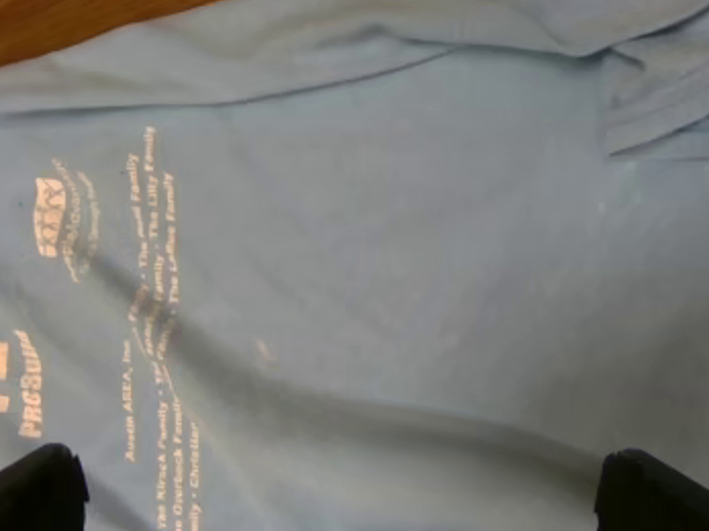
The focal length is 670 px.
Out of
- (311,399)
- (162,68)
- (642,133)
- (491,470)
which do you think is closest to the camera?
(642,133)

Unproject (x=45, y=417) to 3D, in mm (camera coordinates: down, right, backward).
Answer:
(75, -152, -325)

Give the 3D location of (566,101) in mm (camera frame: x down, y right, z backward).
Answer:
(-59, 76, -238)

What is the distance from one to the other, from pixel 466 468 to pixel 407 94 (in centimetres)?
14.5

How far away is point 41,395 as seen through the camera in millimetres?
326

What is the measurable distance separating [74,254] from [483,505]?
217 millimetres

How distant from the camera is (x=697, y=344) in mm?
225

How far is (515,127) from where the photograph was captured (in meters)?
0.245

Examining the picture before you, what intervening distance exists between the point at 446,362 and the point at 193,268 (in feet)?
0.391

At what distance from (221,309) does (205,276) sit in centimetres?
1.6

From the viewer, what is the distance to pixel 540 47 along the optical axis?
0.791 ft

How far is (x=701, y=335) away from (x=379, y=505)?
135 millimetres

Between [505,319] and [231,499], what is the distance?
14.2 centimetres

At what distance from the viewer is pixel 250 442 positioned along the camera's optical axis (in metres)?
0.285

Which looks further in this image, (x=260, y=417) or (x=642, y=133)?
(x=260, y=417)

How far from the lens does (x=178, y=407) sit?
298 millimetres

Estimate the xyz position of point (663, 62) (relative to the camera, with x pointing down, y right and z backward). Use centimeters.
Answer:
(-7.0, 10.6, -22.7)

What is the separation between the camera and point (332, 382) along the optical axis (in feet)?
0.892

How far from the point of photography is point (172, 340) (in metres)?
0.299

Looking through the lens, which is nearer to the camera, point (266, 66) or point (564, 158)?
point (564, 158)

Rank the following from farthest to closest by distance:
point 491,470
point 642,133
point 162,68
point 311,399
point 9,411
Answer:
point 9,411, point 162,68, point 311,399, point 491,470, point 642,133

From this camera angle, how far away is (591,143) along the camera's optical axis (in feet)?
0.773

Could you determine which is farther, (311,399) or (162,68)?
(162,68)
